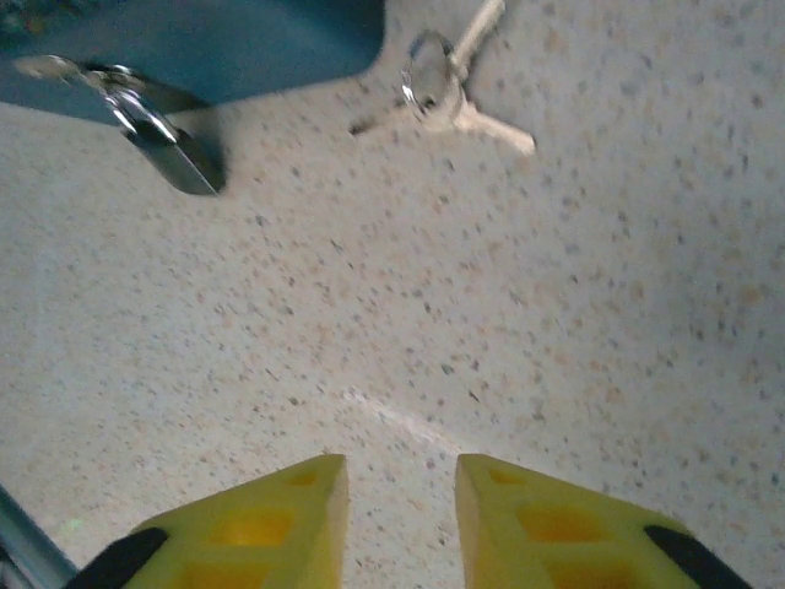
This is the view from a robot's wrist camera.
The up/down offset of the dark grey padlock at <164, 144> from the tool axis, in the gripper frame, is 4.5 centimeters up.
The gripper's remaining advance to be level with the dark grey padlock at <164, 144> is 11.7 centimeters.
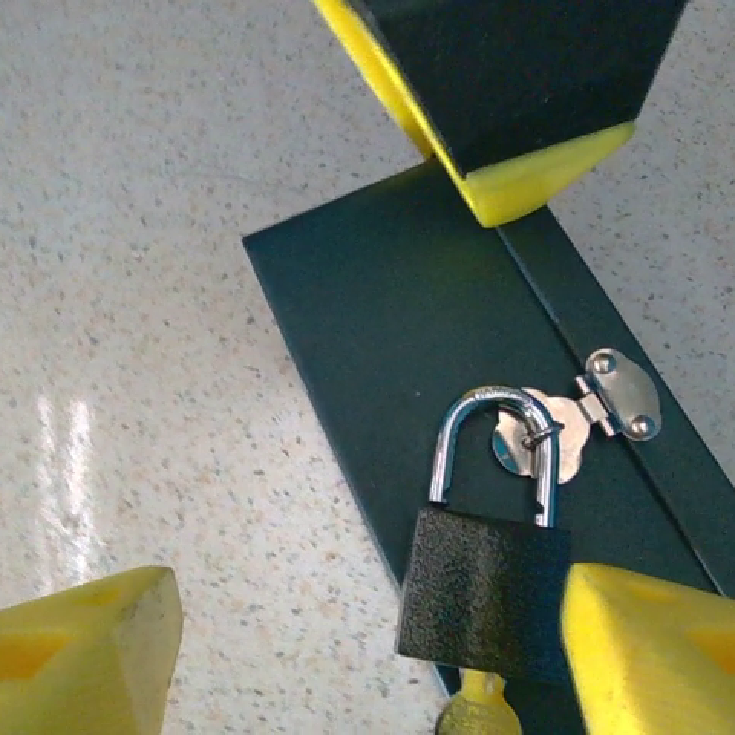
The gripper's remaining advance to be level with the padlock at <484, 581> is 1.8 centimeters.
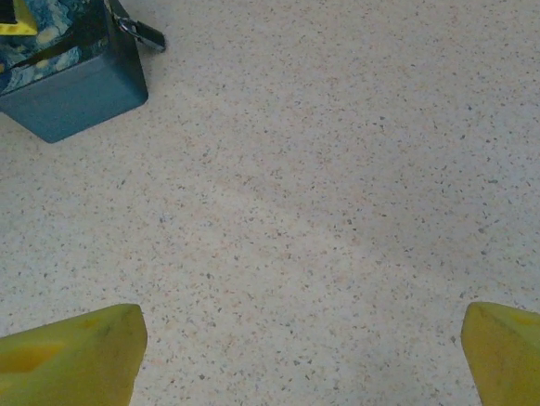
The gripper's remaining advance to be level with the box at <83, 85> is 28.5 centimeters.
